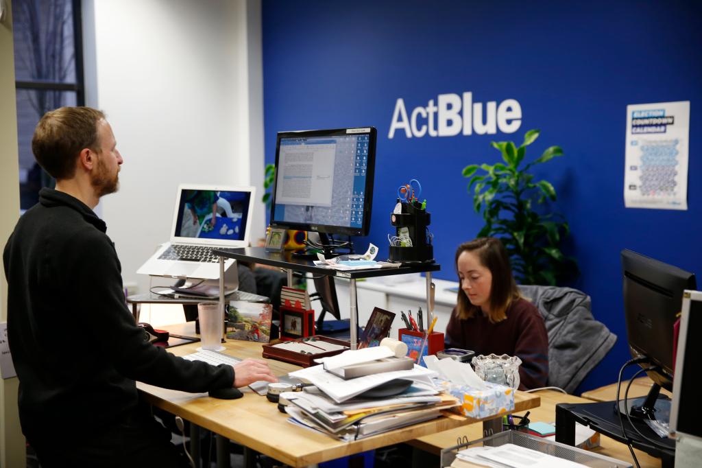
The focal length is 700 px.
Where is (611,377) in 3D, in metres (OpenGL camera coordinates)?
(1.37, -0.75, -3.68)

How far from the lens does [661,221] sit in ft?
11.3

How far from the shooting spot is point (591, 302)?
3762 mm

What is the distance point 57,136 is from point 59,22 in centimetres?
408

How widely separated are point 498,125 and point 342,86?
156 centimetres

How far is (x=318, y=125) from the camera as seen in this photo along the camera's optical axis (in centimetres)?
553

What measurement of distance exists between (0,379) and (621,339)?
286 centimetres

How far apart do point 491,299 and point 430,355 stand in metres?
0.86

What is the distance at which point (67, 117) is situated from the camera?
78.2 inches

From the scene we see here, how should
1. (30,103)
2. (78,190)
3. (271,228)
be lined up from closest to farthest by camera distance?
(78,190), (271,228), (30,103)

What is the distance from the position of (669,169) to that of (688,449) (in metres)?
2.28

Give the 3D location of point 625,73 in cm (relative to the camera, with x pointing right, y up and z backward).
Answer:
(138, 81, -355)

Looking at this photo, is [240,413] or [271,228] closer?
[240,413]

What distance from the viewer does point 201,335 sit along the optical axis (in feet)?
8.27

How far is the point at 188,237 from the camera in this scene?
114 inches

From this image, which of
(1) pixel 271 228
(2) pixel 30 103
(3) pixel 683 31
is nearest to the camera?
(1) pixel 271 228

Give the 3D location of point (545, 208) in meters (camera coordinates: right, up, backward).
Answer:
(1.09, 0.14, -3.94)

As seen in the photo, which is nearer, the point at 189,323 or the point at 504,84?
the point at 189,323

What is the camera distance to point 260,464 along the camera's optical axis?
3275 mm

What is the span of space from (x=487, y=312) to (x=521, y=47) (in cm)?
187

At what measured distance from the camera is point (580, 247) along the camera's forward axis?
3787 millimetres

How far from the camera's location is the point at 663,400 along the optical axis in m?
2.04
